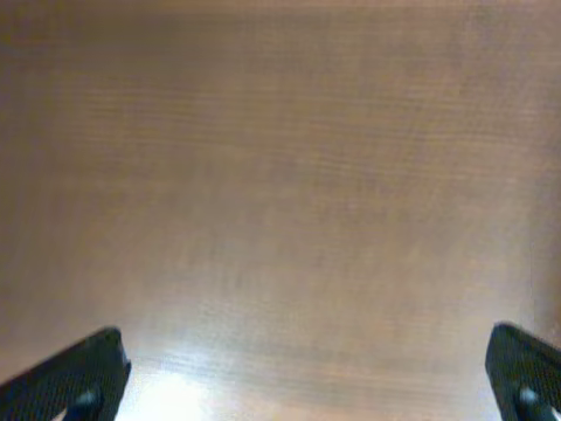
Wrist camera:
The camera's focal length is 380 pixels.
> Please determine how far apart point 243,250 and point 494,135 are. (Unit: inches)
Best guess: 7.4 inches.
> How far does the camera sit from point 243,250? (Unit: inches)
11.2 inches.
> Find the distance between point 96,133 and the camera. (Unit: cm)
It's roughly 30.9 centimetres from the lens.
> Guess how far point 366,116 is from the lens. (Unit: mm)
Around 251 millimetres.
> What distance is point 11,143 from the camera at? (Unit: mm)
Maybe 332 millimetres.
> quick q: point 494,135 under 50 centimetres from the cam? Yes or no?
Yes.
